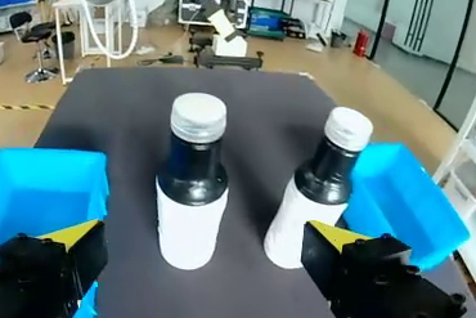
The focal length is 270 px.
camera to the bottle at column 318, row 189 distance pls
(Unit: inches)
9.0 inches
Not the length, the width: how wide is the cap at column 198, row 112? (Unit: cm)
3.8 centimeters
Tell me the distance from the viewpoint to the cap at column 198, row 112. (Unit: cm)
18.8 centimeters
